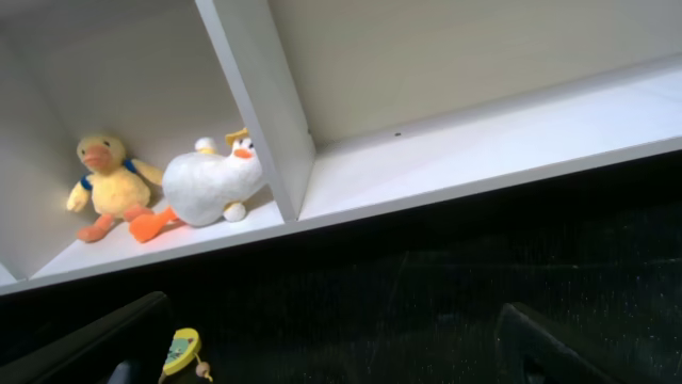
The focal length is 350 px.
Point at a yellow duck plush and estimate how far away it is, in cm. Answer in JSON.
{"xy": [119, 190], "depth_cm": 42.8}
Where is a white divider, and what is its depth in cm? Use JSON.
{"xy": [238, 19], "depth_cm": 28.3}
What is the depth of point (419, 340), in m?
0.278
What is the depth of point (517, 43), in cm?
43.3
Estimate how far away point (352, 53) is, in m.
0.439
